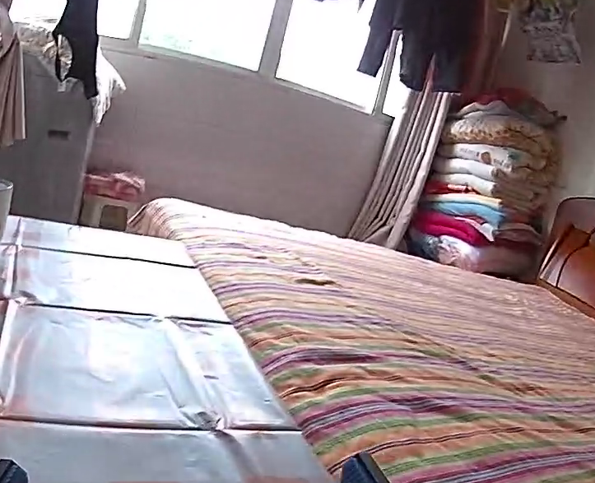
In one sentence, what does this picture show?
It shows a bedroom with a large bed under a striped cover, a table with a shiny covering beside it, and a tall stack of folded bedding in the corner.

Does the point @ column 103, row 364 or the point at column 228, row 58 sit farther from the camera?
It's the point at column 228, row 58.

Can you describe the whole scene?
A bed with a multicolored striped cover fills much of the room, next to a table covered in a shiny, creased sheet. Bright windows line the far wall, with dark clothes hanging in front of them and a curtain to one side. A tall pile of folded quilts or blankets stands in the corner near a wooden headboard.

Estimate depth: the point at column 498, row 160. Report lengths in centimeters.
About 258 cm from the camera.

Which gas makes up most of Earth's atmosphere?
Nitrogen makes up most of Earth's atmosphere.

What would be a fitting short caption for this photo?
Bedroom with a striped bedspread

